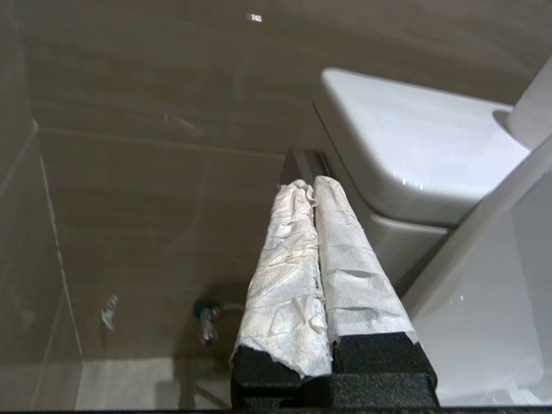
the depth at the cistern seen at (412, 150)?
10.0 inches.
What's the distance to point (110, 342) from the camera position?
29.8 inches.
Of the two, point (246, 79) and point (178, 335), which is closest to the camera?
Point (246, 79).
point (163, 219) vs point (93, 29), which is further away
Point (163, 219).
Please tell me the depth of point (244, 146) as seen from the camera.
19.4 inches.
Estimate the distance between the camera and point (60, 32).
14.5 inches.
how far is it the cistern seen at (412, 150) to point (60, 32)
14.0 inches.
Quick check: how far is point (93, 29) from point (244, 146)?
8.3 inches.
